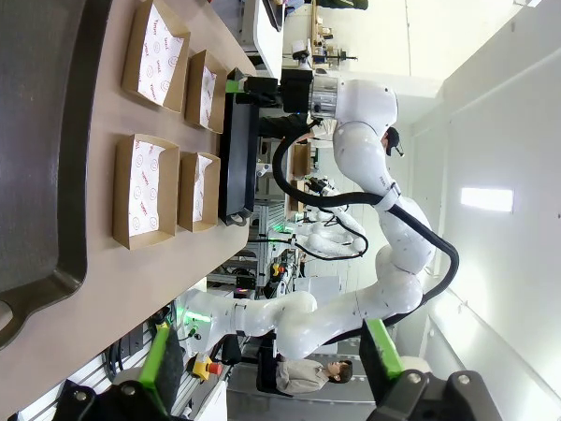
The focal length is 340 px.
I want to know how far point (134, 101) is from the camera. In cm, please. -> I'd say 43.4 centimeters.
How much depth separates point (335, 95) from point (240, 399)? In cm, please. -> Close to 329.7 centimeters.
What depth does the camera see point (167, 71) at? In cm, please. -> 48.7 centimeters.
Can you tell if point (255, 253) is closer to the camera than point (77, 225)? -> No.
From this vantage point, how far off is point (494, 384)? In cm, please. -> Around 215.6 centimeters.
